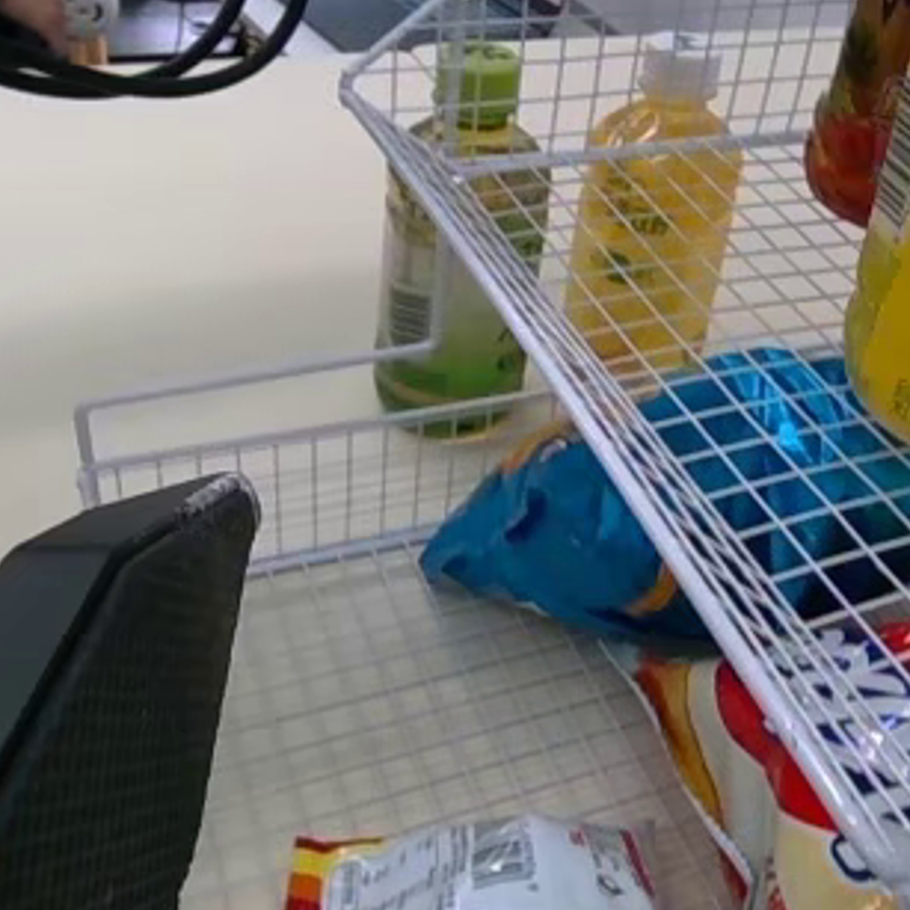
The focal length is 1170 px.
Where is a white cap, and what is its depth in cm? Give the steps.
Location: (683, 63)
Edge pixels: (644, 66), (718, 66)
Apparent span = 718 − 644 = 74 px
Real span ≈ 2.8 cm
Distance = focal length × real span / apparent span = 1170 × 2.8 / 74 = 44.3 cm
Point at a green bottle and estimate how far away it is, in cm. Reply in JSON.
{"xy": [478, 360], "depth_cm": 47.8}
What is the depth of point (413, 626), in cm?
42.8
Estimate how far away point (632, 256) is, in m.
0.467
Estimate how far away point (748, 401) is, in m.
0.365
